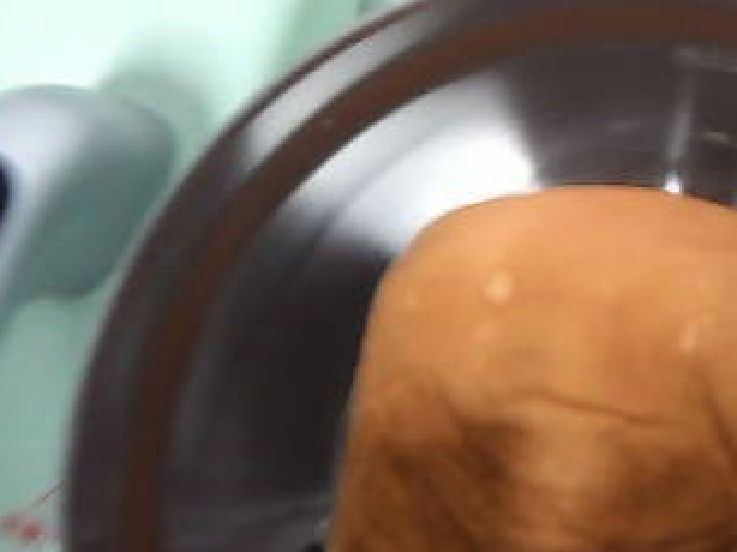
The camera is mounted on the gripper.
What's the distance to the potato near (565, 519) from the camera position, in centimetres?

It's roughly 9.6 centimetres from the lens.

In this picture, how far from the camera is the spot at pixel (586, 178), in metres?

That's 0.175 metres.

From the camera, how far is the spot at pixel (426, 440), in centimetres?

That's 10.1 centimetres.

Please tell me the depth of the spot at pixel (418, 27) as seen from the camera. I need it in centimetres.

The spot at pixel (418, 27) sits about 15.9 centimetres away.

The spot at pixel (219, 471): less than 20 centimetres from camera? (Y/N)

Y

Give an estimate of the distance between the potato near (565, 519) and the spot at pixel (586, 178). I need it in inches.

Roughly 3.5 inches.

